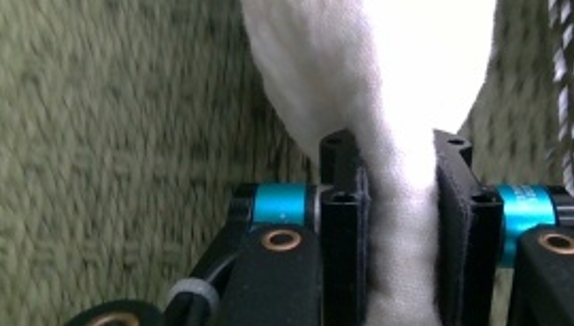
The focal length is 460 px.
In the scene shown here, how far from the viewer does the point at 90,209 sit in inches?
5.22

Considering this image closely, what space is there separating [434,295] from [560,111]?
14.1 centimetres

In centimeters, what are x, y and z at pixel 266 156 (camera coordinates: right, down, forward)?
(-0.6, -0.2, 14.9)

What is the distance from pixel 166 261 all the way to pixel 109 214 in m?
0.020

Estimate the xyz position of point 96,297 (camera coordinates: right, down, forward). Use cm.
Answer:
(-4.9, 3.5, 12.9)

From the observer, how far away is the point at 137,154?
138mm

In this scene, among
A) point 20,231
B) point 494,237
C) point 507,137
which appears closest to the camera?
point 494,237

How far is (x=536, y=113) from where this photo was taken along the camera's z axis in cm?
18.1

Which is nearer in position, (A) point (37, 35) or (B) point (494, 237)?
(B) point (494, 237)

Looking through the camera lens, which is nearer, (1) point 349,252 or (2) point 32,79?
(1) point 349,252

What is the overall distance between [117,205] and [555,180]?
0.161 metres

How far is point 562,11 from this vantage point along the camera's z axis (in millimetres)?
189

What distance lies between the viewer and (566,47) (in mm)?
184

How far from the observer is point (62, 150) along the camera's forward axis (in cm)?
13.4

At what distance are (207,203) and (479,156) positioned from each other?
0.333 ft

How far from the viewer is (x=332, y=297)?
0.083 meters

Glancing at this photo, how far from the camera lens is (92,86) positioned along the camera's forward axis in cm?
13.9

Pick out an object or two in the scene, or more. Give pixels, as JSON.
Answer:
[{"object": "white cloth", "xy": [375, 20]}]
